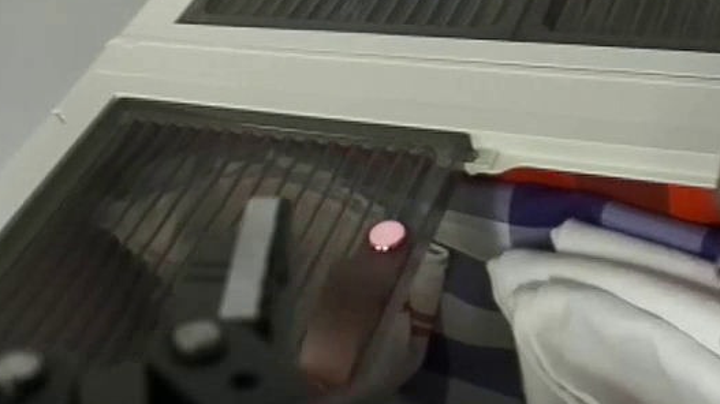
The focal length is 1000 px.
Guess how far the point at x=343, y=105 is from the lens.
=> 471 mm
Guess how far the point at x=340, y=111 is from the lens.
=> 468 mm
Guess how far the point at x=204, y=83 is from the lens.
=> 512 mm
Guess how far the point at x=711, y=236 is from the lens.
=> 391 mm
